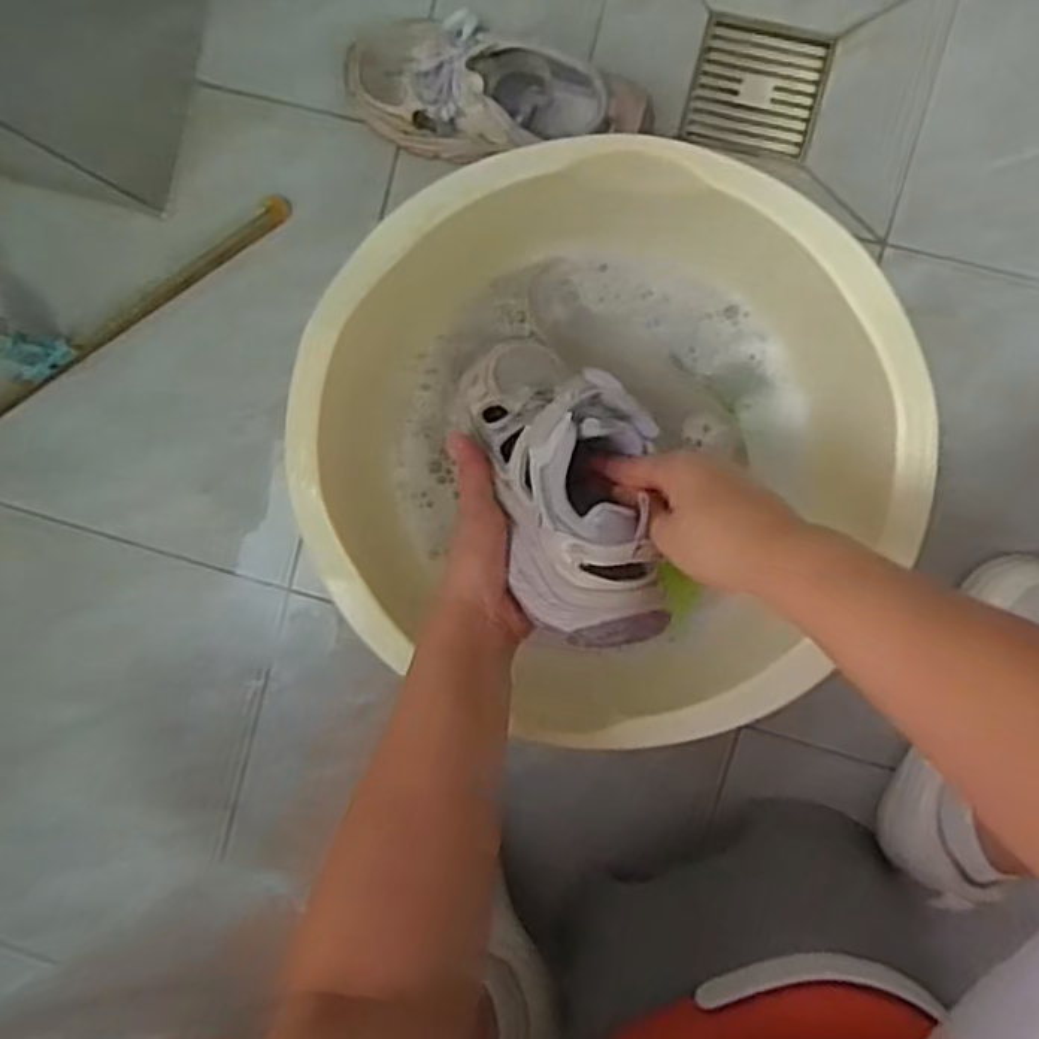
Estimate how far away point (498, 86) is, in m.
0.628
